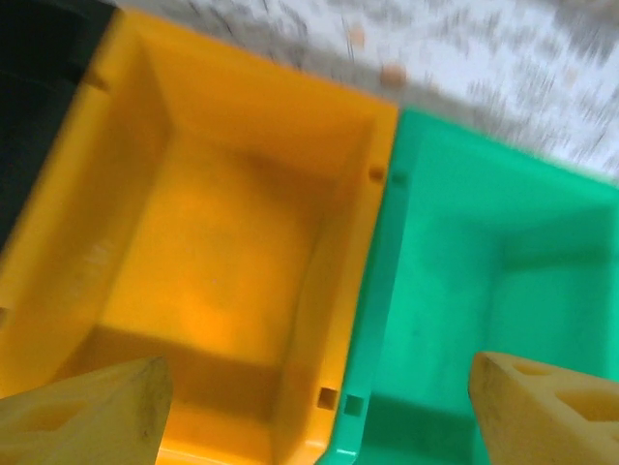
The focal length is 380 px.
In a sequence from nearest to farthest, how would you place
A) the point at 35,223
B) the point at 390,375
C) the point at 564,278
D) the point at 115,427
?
the point at 115,427, the point at 35,223, the point at 564,278, the point at 390,375

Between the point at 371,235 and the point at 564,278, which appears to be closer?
the point at 371,235

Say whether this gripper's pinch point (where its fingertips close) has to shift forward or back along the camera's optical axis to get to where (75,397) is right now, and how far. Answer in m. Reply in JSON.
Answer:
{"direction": "back", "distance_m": 0.023}

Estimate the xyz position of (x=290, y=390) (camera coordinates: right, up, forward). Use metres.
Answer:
(-0.010, -0.072, 0.172)

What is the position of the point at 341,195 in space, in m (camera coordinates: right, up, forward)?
(0.015, 0.019, 0.189)

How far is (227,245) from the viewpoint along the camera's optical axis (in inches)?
8.41

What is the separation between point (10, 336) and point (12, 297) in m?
0.013

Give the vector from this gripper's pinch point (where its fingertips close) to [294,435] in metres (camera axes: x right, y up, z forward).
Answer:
(-0.009, -0.042, 0.048)

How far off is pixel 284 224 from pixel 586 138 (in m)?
0.239

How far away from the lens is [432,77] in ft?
0.867

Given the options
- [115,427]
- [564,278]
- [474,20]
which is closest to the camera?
[115,427]

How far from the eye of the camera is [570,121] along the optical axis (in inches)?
11.01

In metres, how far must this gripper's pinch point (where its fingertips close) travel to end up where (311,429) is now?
0.053

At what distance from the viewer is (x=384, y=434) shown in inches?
8.20

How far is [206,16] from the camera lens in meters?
0.241

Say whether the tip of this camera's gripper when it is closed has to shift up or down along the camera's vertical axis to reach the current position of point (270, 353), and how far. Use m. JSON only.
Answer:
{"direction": "down", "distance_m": 0.031}

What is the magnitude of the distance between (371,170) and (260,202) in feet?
0.281

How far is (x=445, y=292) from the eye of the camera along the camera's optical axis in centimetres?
23.2

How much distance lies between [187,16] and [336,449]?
255 mm

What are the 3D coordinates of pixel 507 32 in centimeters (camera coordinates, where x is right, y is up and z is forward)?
(14.9, 15.3, 28.5)

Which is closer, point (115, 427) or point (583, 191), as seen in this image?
point (115, 427)

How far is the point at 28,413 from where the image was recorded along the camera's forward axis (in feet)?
0.223

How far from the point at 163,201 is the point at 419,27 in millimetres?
216

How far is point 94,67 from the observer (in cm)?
14.1

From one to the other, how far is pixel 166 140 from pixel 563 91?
28.8 cm

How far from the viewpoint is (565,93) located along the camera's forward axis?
28.4cm

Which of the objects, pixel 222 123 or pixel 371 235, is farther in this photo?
pixel 222 123
